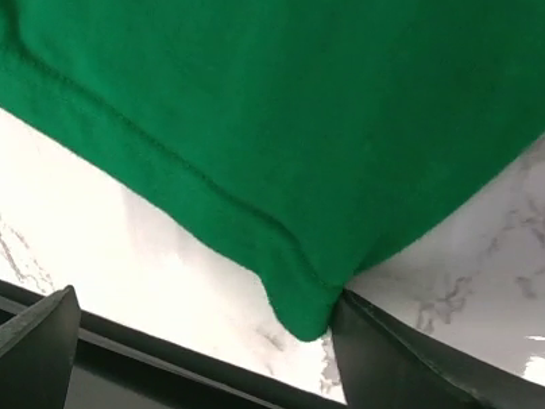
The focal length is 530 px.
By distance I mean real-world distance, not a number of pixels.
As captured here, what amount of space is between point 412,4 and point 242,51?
0.040m

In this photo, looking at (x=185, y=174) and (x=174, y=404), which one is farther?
(x=174, y=404)

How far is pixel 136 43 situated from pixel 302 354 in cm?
10.6

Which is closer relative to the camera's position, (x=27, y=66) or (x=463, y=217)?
(x=463, y=217)

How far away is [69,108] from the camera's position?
0.516ft

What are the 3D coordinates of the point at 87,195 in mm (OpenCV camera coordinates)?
(-65, -3, 179)

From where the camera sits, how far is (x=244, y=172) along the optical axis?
0.472 feet

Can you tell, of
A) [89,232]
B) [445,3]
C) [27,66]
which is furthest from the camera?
[89,232]

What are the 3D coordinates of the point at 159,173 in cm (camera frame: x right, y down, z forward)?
(-3.4, -0.9, 15.6)

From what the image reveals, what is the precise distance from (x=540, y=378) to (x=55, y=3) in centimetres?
16.2

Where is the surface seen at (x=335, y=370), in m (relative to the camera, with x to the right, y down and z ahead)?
(0.019, 0.052, 0.165)

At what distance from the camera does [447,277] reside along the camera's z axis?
136mm

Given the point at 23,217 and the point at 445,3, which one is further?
the point at 23,217

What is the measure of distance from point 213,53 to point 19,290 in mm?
157

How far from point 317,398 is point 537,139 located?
10.5 cm

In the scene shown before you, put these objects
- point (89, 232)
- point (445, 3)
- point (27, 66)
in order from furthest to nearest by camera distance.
1. point (89, 232)
2. point (27, 66)
3. point (445, 3)

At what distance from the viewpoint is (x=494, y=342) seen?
138 mm

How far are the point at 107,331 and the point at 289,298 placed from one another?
0.094 metres

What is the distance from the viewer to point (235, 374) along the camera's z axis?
7.35 inches

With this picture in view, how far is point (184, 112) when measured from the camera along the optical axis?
0.474ft

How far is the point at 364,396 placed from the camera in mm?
122

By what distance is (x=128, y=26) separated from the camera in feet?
0.459

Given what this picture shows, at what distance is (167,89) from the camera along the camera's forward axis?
0.470 feet
